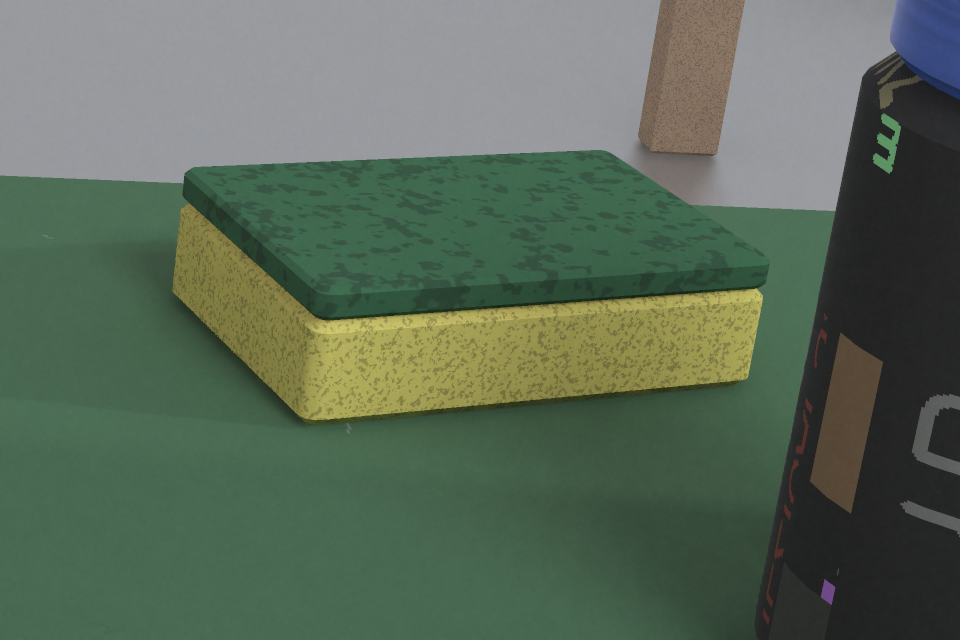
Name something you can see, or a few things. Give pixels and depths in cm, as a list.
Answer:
- sponge (464, 282): 46.0 cm

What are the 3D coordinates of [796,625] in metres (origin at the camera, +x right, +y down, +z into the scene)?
(0.045, 0.043, 0.383)

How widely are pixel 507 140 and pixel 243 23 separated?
1.586ft

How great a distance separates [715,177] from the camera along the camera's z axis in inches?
124.77

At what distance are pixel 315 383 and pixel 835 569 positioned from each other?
11.3 cm

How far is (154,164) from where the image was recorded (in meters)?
2.94

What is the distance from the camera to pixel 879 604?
37.0 centimetres

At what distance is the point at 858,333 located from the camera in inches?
14.41

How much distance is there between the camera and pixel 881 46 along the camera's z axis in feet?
12.56

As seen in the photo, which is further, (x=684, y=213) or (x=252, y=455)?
(x=684, y=213)

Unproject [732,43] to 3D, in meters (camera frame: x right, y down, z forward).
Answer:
(0.299, -0.327, 3.188)

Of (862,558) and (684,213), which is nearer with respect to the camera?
(862,558)

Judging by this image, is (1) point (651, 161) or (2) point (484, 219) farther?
(1) point (651, 161)

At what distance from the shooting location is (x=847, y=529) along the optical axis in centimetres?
37.1

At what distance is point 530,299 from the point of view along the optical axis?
18.42 inches

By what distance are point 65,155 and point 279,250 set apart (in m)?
2.50

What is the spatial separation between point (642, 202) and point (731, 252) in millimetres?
26

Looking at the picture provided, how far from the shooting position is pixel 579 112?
3.33 meters
